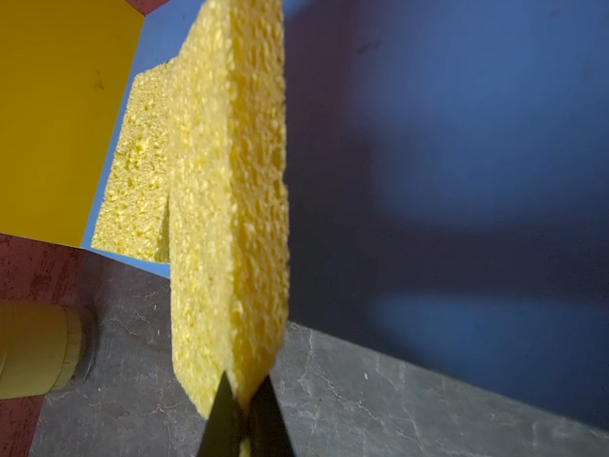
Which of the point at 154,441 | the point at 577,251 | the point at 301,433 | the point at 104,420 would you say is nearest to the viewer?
the point at 577,251

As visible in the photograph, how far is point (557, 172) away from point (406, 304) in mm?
52

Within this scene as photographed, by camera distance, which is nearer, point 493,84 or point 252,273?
point 252,273

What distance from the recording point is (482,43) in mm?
118

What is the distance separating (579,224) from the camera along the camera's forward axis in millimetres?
99

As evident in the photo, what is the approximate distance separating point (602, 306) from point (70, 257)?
687 mm

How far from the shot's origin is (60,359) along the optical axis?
0.40 m

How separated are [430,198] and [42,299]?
0.66m

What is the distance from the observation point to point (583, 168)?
0.10 m

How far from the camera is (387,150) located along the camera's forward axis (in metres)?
0.12

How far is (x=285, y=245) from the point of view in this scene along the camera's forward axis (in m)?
0.08

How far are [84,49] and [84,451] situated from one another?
458 millimetres

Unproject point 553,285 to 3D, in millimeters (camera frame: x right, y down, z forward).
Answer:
(60, 13, 100)

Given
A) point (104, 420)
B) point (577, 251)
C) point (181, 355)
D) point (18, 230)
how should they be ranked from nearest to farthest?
point (577, 251) < point (181, 355) < point (18, 230) < point (104, 420)

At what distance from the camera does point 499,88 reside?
11.3cm

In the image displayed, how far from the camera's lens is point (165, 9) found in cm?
24.7

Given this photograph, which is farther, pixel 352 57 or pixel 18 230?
pixel 18 230

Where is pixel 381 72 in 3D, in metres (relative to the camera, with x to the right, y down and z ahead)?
(0.028, -0.056, 0.133)

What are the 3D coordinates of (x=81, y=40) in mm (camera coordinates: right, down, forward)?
(-175, -139, 224)

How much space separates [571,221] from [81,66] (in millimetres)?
297

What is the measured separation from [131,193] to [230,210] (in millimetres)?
144

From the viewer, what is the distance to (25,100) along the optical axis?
0.647 ft
